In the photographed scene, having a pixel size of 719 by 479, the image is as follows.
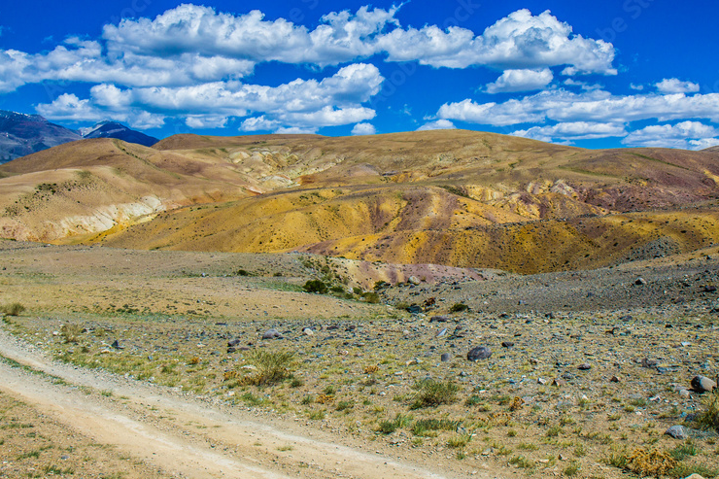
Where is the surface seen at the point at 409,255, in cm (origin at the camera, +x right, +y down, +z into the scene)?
(576, 176, 6074)

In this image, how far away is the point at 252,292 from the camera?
3309 centimetres

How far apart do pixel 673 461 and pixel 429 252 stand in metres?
52.7

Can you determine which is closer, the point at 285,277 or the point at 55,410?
the point at 55,410

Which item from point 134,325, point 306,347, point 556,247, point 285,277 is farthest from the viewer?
point 556,247

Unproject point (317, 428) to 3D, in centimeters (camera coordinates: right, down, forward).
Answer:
(-85, 376, 1068)

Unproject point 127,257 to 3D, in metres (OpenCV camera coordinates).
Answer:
(-20.87, 1.64, 47.19)

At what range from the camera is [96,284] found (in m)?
33.1

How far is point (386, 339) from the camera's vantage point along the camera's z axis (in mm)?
19045

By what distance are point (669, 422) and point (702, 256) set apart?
29385 millimetres

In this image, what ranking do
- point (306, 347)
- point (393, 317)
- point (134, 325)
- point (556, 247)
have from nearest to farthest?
1. point (306, 347)
2. point (134, 325)
3. point (393, 317)
4. point (556, 247)

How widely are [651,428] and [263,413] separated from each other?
7.57 meters

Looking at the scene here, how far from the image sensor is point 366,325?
23.4 m

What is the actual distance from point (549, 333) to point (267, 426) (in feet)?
35.7

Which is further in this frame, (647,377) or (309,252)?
(309,252)

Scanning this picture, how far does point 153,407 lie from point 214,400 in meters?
1.34

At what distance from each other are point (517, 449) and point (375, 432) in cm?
263

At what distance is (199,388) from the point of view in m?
13.3

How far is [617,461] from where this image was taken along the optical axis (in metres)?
8.42

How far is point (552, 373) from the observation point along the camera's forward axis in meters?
12.9

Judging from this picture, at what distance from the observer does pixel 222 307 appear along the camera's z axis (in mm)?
28819

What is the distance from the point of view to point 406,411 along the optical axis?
1131cm

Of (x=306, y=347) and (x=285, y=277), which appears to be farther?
(x=285, y=277)
